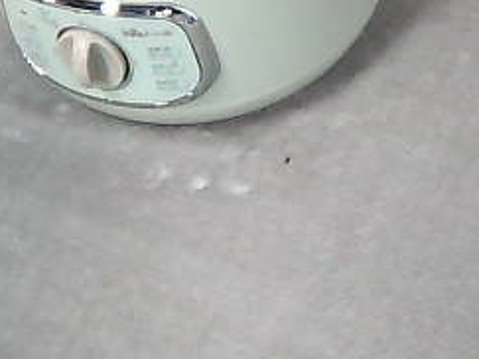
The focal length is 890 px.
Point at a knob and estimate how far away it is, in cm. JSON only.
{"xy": [95, 60], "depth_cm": 47.7}
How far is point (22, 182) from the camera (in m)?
0.54
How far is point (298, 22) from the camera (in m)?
0.48
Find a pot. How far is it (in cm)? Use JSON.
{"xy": [156, 30], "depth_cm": 45.3}
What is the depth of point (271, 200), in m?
0.52
